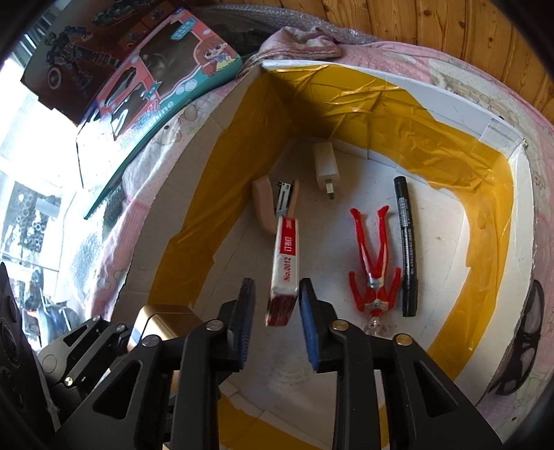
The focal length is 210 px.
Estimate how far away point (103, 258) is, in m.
0.298
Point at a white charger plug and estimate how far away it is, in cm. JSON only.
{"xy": [325, 166], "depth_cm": 19.8}
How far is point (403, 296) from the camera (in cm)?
15.9
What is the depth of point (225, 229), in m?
0.215
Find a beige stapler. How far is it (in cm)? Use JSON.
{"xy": [267, 204], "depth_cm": 20.4}
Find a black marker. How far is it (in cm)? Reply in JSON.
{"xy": [407, 246], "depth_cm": 16.5}
